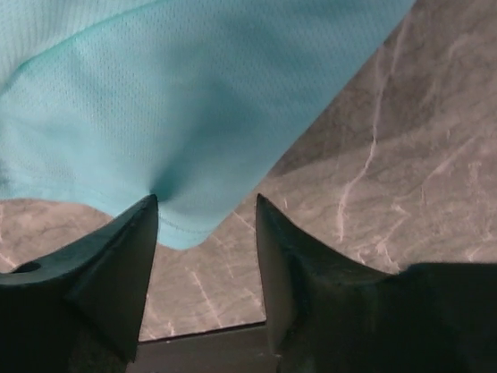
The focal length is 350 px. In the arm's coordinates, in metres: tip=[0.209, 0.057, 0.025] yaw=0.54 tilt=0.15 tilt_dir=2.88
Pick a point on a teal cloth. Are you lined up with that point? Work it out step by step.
Teal cloth: at (100, 78)
Where the gripper would land: (206, 196)
Offset right in the picture ≈ -0.032 m
Offset up in the picture ≈ 0.057 m
Picture right, in the arm's axes = (cos(yaw), sin(yaw)) = (cos(0.54), sin(0.54)) = (0.858, 0.514)
Picture up, in the arm's axes = (-sin(yaw), cos(yaw)) = (-0.514, 0.858)
Move = offset right × picture right + offset up × picture up = -0.032 × (0.858, 0.514) + 0.057 × (-0.514, 0.858) = (-0.057, 0.032) m
Goal = tip + move = (0.209, 0.057) + (-0.057, 0.032) = (0.152, 0.089) m
Distance to move = √((-0.057)² + 0.032²) = 0.065 m
Lined up (within 0.02 m)? 0.065 ≥ 0.02, so no
